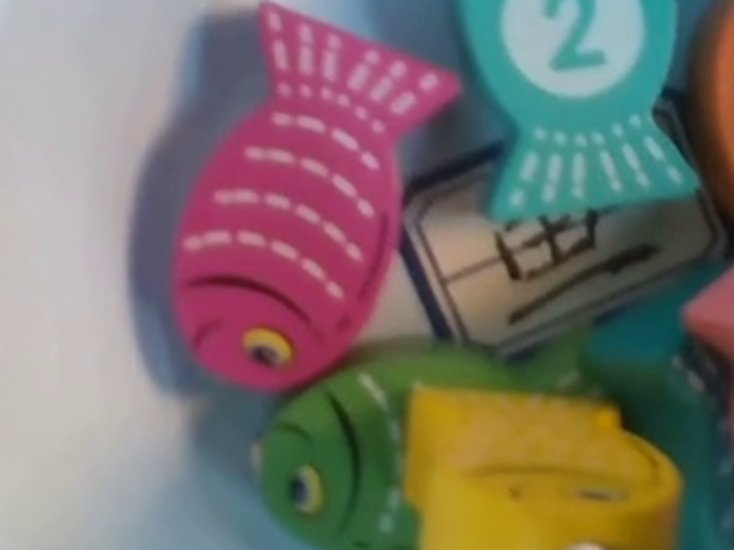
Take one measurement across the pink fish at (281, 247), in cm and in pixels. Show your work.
Actual size: about 3.9 cm
Edge pixels: (230, 380), (363, 41)
Apparent size = sqrt((363 - 230)^2 + (380 - 41)^2) = 364 px
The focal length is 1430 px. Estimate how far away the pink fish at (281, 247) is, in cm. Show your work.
Distance = focal length * actual size / apparent size = 1430 * 3.9 / 364 = 15.3 cm
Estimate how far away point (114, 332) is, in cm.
15.0
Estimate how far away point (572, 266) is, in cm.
16.6
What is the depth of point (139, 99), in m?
0.152
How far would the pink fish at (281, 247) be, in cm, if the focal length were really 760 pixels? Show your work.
Distance = focal length * actual size / apparent size = 760 * 3.9 / 364 = 8.1 cm
